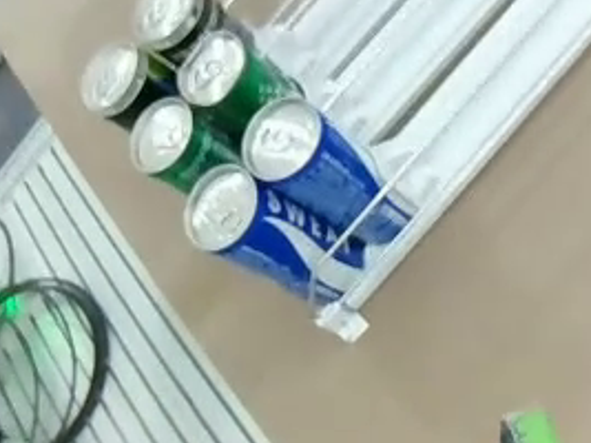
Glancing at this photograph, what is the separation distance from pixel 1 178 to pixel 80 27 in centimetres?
34.3

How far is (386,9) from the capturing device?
1.993 ft

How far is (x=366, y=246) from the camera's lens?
0.55 meters

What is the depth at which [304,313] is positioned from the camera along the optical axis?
1.874 ft

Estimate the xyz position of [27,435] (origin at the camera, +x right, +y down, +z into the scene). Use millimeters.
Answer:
(-318, 250, 887)

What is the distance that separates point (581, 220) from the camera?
0.48m

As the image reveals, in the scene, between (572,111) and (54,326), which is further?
(54,326)

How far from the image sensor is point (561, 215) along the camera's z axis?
491 millimetres

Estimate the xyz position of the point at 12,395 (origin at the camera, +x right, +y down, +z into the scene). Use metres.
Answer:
(-0.348, 0.210, 0.922)

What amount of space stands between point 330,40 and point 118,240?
1.291 ft

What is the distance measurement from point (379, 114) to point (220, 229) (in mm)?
187

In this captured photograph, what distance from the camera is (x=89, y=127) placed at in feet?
2.51

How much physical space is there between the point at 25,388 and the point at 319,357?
20.00 inches

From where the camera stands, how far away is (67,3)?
86.4 cm

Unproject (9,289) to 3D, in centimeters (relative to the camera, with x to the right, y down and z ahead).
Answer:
(-35.1, 8.1, 93.8)

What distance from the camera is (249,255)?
1.495ft

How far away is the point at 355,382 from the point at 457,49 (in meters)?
0.25

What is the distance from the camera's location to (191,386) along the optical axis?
0.78 m

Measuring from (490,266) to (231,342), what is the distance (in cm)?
20.6
